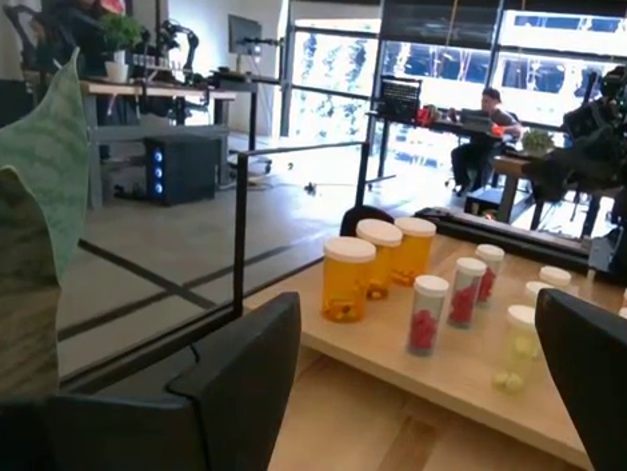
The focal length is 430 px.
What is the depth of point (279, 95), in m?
3.593
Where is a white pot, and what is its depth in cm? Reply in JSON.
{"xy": [118, 70], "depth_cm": 234.8}
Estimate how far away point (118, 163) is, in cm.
283.6
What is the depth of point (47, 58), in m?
2.384
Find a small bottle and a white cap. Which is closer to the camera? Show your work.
Small bottle: at (430, 284), depth ~ 32.1 cm
White cap: at (376, 230), depth ~ 42.4 cm
Comparison: 32.1 < 42.4
Closer: small bottle
